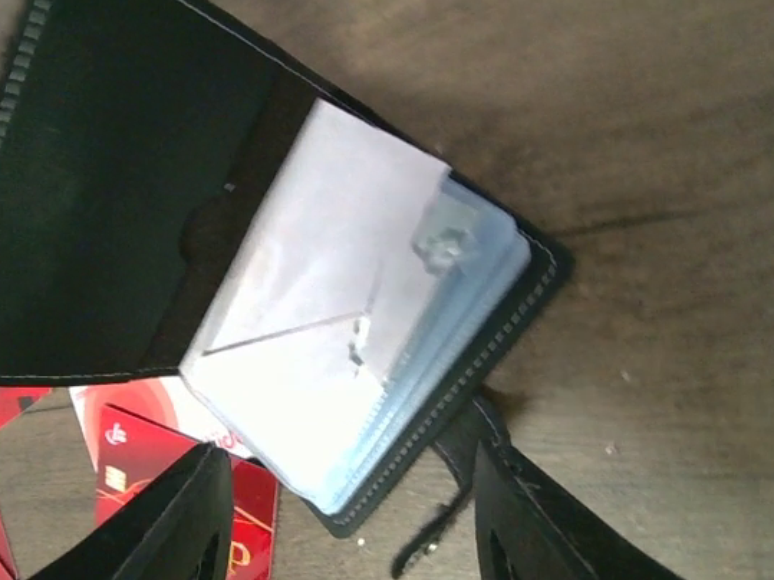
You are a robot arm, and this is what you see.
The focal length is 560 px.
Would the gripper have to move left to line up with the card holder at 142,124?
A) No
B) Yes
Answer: B)
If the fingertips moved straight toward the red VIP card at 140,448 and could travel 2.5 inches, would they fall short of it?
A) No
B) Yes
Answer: B)
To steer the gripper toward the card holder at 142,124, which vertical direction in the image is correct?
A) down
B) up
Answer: B)
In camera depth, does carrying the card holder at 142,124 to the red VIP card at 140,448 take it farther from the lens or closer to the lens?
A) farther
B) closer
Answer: A)
